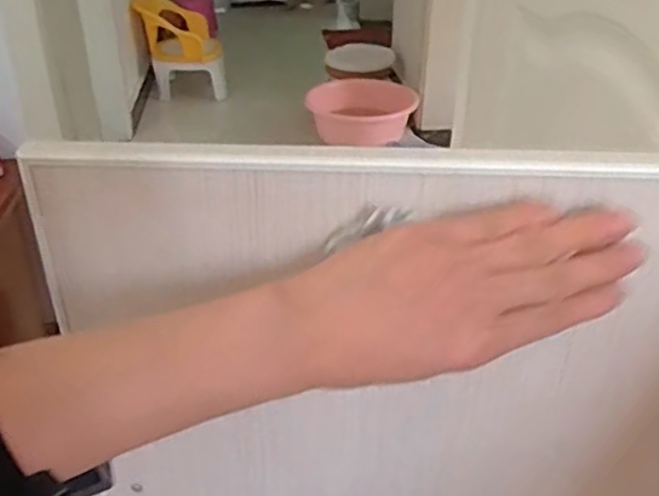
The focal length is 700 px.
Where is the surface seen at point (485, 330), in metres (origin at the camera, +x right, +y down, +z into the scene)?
(0.065, 0.035, 0.303)

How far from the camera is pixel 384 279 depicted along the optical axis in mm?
305

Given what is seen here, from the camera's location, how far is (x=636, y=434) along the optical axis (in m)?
0.417

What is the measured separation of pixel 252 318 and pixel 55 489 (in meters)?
0.109

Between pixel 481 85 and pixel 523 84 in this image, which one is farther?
pixel 481 85

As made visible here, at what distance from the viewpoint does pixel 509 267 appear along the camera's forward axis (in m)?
0.313

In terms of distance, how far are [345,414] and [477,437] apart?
3.26 inches

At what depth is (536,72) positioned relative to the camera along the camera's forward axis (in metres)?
1.062

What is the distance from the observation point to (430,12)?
2.416 meters

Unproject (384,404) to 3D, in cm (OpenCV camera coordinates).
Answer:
(3.1, 9.1, 40.8)

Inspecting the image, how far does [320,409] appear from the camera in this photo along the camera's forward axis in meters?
0.407

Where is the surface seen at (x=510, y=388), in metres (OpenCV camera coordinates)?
(0.101, 0.080, 0.404)

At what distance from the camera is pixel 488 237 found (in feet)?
1.037

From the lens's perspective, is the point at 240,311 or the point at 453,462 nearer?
the point at 240,311

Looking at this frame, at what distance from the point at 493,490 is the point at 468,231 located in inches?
8.51

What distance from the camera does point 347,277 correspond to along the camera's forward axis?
0.307 metres

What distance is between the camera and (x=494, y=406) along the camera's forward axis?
1.357 ft

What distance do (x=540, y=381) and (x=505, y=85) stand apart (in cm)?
84.0

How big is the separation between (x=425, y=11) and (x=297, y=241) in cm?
227.9

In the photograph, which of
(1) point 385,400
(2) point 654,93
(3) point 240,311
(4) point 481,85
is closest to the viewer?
(3) point 240,311

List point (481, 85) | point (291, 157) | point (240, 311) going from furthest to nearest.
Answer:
point (481, 85) → point (291, 157) → point (240, 311)

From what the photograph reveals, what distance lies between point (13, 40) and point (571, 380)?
3.489ft
